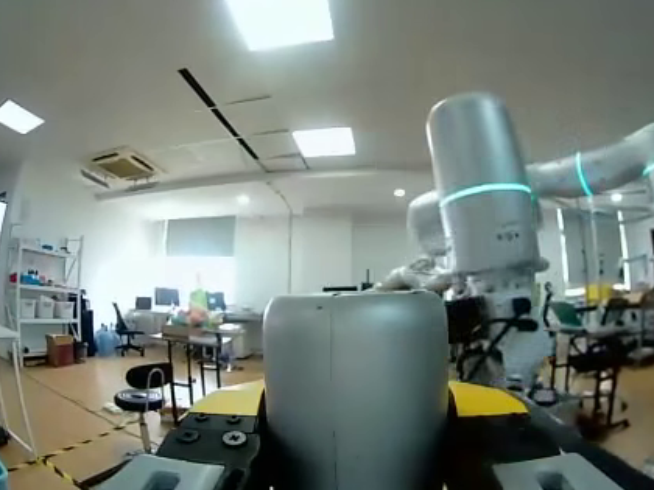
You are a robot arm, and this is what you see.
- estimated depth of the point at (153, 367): 4.8 ft
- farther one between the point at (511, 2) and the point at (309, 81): The point at (309, 81)
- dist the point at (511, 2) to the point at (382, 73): 3.7 ft
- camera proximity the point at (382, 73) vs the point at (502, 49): The point at (502, 49)
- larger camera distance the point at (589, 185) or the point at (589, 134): The point at (589, 134)
